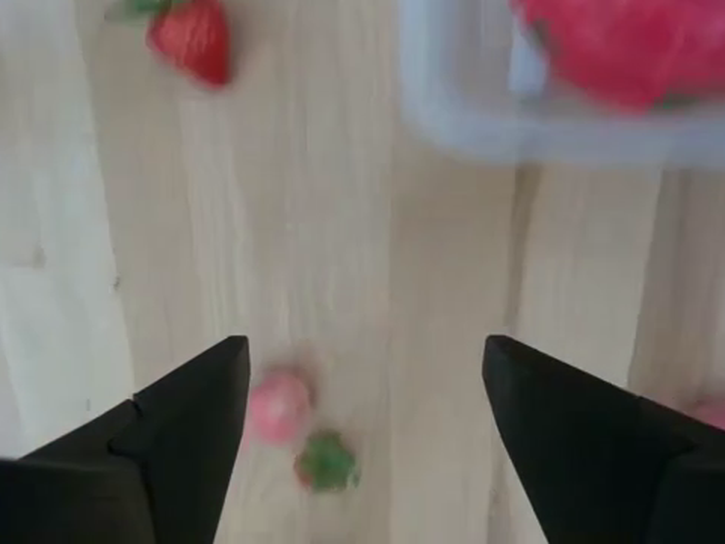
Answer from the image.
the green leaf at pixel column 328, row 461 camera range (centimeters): 22.8
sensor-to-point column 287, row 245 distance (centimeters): 21.4
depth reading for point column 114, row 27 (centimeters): 20.3
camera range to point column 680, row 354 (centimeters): 19.0
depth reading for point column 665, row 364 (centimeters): 19.2
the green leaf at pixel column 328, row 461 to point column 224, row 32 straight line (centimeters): 18.8
